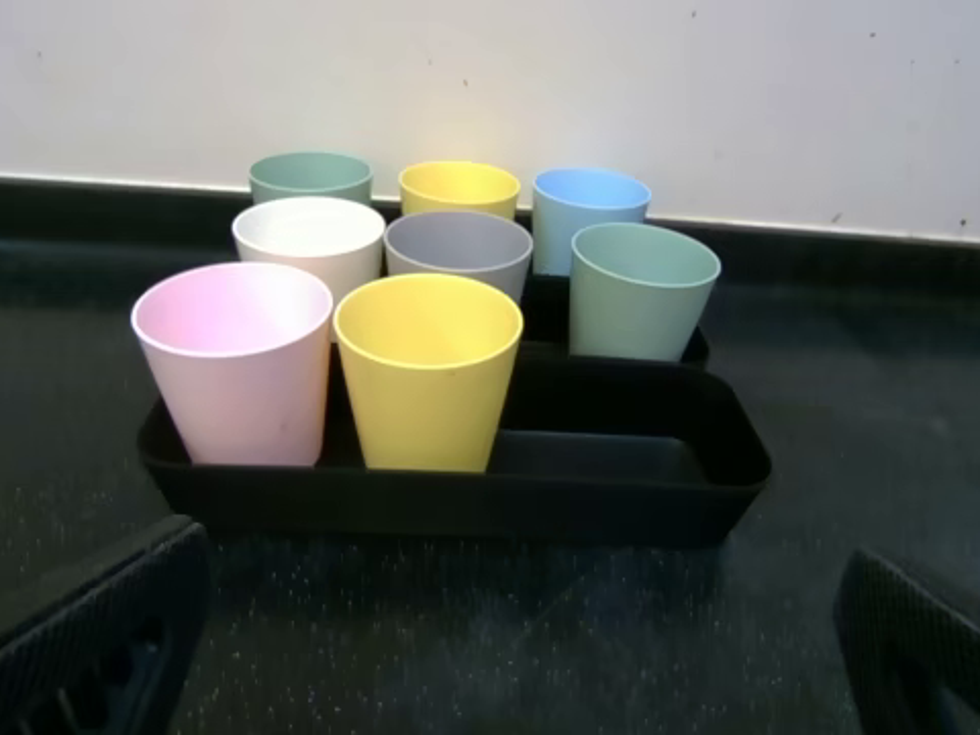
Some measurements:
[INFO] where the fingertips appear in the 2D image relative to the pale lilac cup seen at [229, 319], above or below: Below
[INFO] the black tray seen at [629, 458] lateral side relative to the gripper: Right
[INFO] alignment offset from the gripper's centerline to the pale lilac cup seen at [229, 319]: Left by 126 mm; down by 35 mm
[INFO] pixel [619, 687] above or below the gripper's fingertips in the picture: Below
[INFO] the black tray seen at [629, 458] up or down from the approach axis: Down
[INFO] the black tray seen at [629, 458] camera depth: 334 mm
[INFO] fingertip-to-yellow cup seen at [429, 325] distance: 209 mm
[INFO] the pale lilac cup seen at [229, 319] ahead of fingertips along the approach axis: 190 mm
